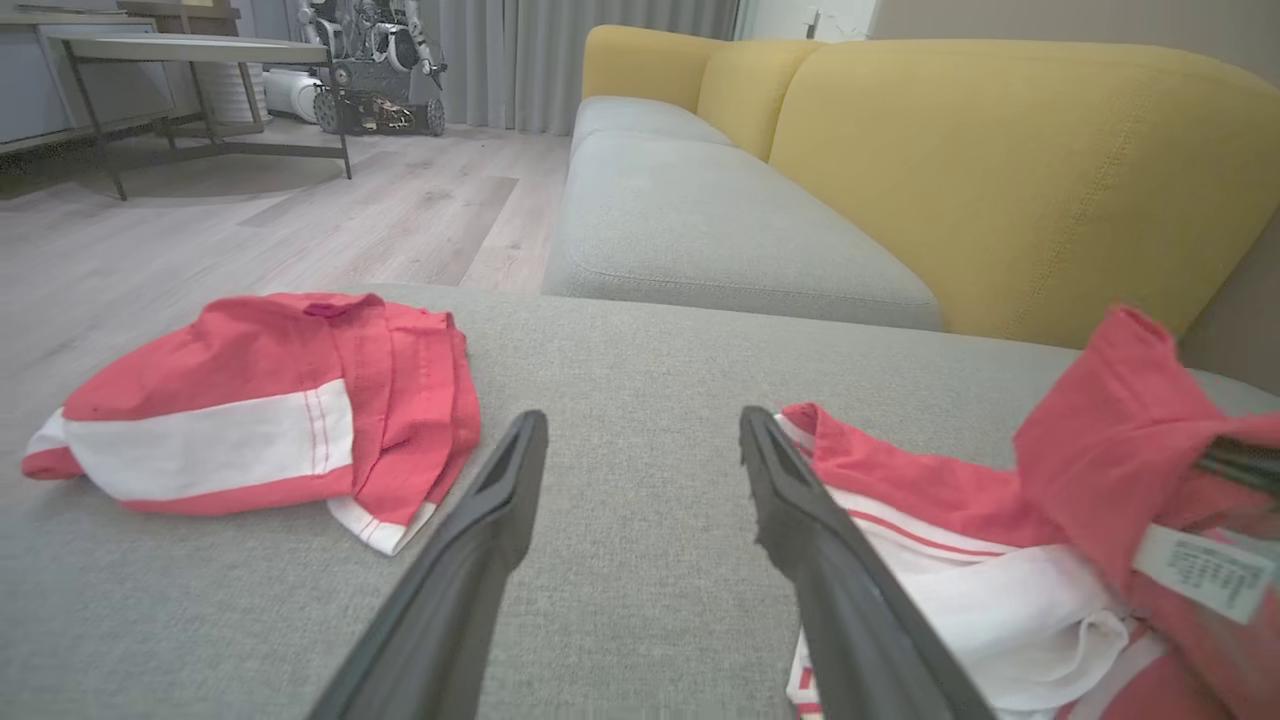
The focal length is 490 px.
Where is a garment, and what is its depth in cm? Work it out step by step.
Pixel: (295, 403)
Edges: (240, 511), (278, 294)
Apparent span = √((278 - 240)² + (511 - 294)²) = 220 px
True span ≈ 10.0 cm
Depth = focal length × true span / apparent span = 490 × 10.0 / 220 = 22.3 cm
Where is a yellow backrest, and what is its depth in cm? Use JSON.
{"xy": [1055, 168], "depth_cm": 57.8}
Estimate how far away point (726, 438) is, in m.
0.290
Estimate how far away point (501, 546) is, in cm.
7.6
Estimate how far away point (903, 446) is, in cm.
30.1
